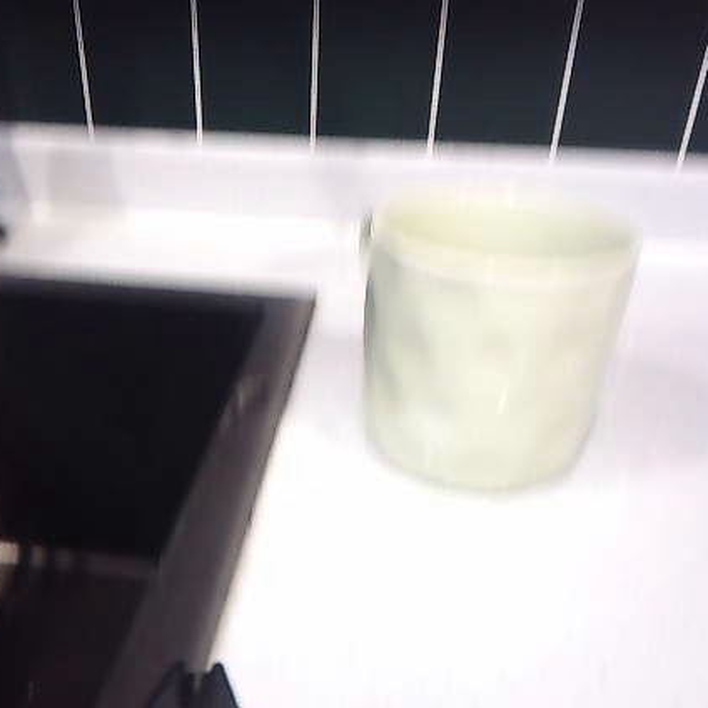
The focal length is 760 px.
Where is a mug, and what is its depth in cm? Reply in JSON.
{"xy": [493, 339], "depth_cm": 23.9}
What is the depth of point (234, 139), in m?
0.518
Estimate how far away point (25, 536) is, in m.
0.518
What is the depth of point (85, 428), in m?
0.470
